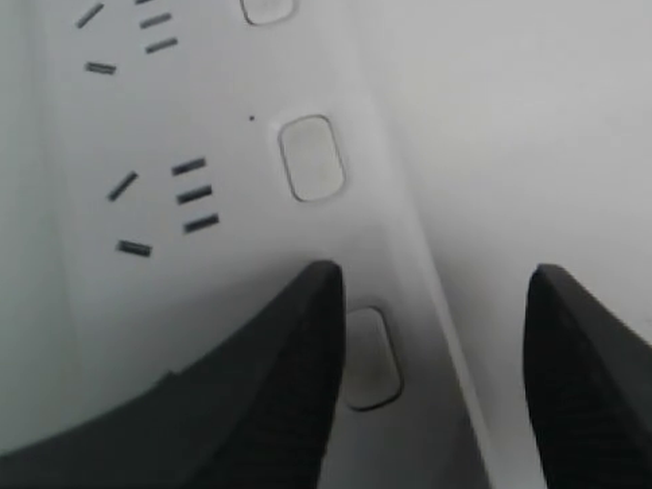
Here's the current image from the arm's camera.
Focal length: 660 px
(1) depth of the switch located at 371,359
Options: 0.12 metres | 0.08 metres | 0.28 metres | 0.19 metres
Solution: 0.12 metres
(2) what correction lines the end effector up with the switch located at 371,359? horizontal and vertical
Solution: Left 0.01 metres, then down 0.00 metres
